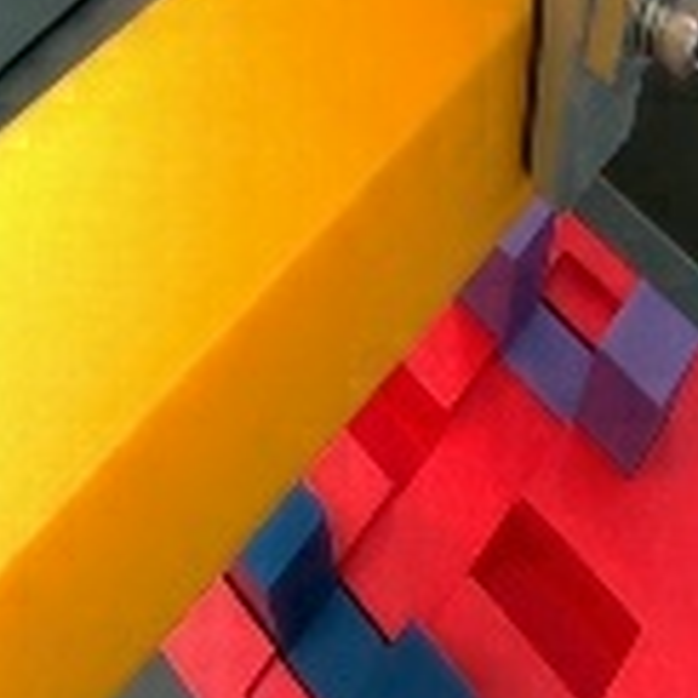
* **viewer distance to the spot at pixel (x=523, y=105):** 12.2 centimetres
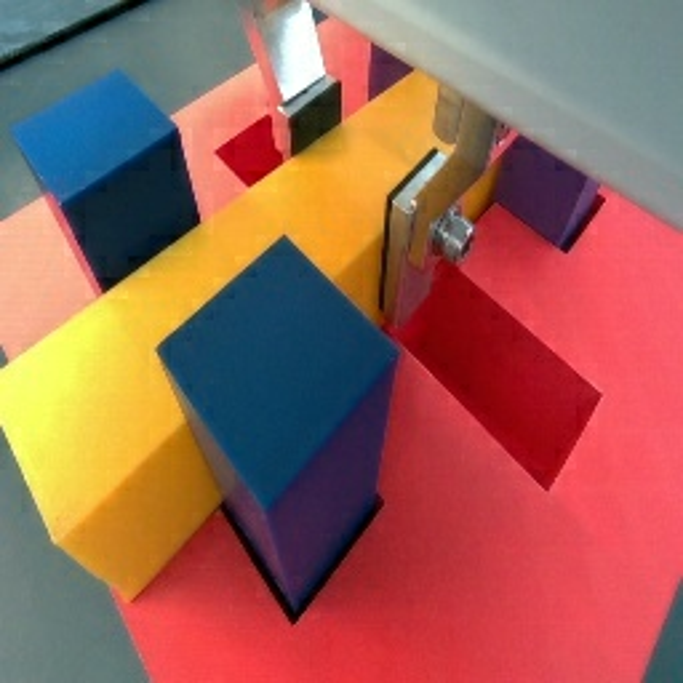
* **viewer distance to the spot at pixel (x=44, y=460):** 8.2 centimetres
